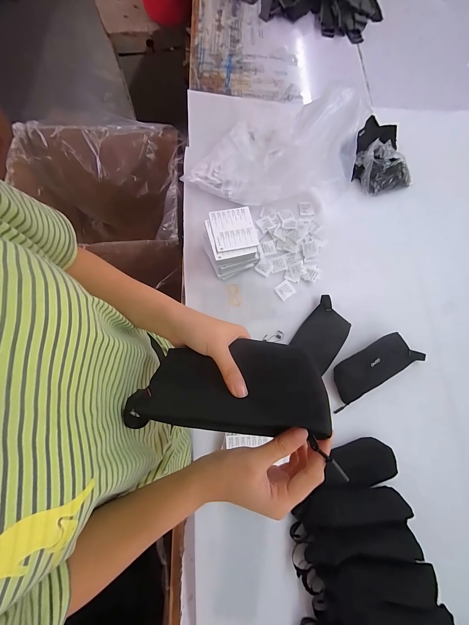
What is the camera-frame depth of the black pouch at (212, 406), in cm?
27.1
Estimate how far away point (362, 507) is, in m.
0.440
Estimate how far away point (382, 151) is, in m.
0.685
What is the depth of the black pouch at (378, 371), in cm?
57.4
